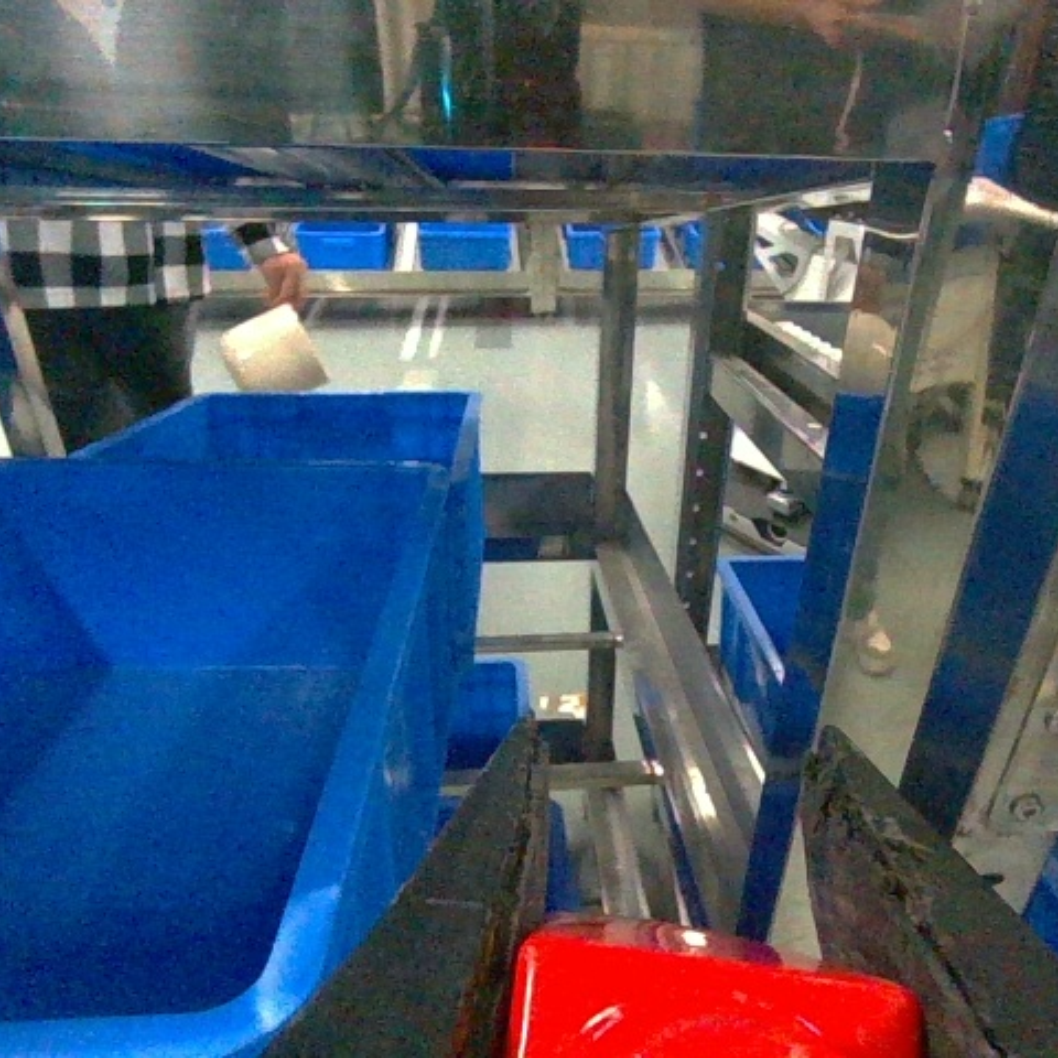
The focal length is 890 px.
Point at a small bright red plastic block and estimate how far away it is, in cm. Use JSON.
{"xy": [713, 999], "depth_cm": 6.7}
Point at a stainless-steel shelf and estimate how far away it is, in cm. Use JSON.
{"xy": [635, 598], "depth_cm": 88.7}
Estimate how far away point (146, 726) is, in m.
0.596
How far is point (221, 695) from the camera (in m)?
0.629
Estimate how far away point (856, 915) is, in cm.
8.0
